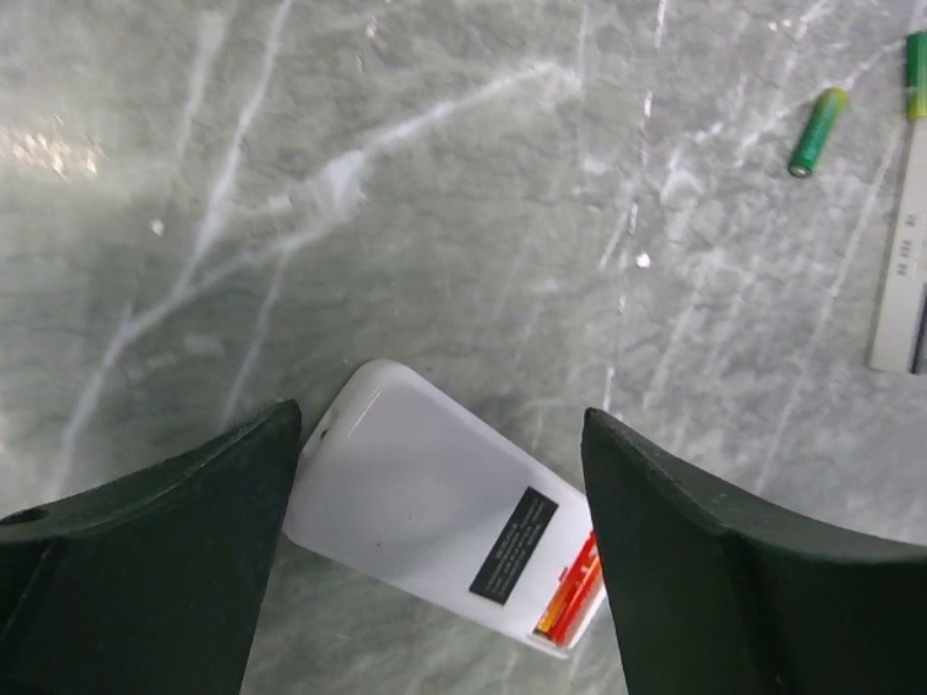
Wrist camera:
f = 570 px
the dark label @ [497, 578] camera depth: 179 millimeters.
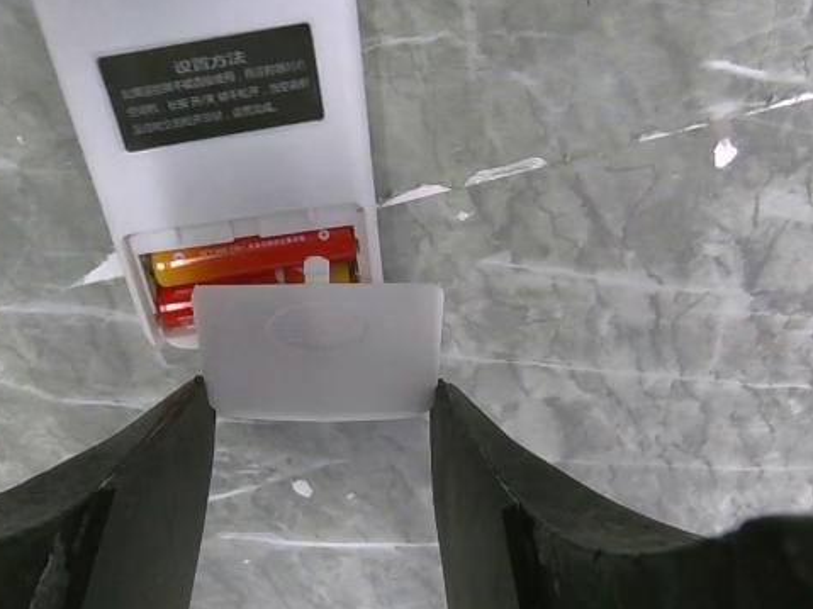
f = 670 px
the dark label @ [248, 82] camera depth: 117 millimeters.
